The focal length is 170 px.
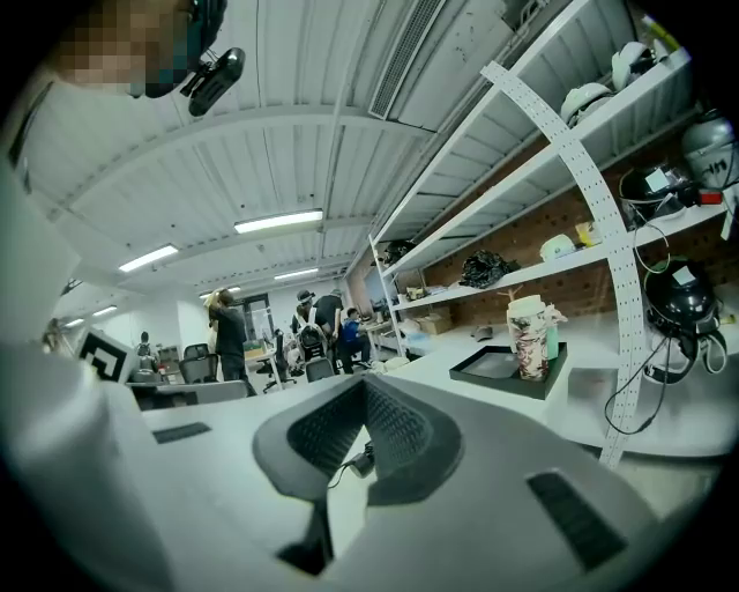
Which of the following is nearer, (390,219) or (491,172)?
(491,172)

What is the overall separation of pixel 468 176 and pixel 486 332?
1251 mm

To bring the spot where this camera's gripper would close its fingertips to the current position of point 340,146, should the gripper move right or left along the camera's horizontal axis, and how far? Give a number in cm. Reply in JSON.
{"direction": "left", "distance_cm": 32.5}

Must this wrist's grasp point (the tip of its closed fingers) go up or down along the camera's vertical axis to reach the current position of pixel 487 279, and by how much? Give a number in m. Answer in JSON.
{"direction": "up", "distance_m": 0.127}

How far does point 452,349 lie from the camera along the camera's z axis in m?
0.784

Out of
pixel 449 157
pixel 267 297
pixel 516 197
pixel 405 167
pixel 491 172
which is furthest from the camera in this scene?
pixel 267 297

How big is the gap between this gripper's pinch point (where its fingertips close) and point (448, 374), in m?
0.580

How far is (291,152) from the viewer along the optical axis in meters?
1.526

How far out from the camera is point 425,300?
1.418m

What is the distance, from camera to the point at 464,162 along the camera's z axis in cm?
98.5

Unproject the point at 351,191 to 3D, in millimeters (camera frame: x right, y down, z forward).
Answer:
(-274, -1595, 2509)

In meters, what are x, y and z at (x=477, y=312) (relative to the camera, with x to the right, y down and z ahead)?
(1.129, 0.207, 1.641)

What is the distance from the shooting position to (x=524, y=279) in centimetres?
65.1

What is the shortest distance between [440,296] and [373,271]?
1762 mm

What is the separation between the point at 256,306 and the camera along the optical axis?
474.9 cm

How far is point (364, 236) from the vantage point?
4254 millimetres

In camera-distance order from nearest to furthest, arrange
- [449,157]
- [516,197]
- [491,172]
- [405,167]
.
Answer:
[516,197]
[449,157]
[491,172]
[405,167]

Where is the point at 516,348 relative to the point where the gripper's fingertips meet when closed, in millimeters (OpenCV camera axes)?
(354, 78, 222)

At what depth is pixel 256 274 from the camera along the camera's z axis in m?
4.388

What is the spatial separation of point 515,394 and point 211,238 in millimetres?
3867

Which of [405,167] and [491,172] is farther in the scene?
[405,167]

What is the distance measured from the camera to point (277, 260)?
4267 mm

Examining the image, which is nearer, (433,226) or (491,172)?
(491,172)

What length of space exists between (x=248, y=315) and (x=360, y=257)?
12.401 feet

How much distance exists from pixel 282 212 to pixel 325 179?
35.64 inches

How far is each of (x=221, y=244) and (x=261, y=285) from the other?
8.170 ft

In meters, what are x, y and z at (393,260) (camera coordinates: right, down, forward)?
(0.243, -0.325, 1.731)
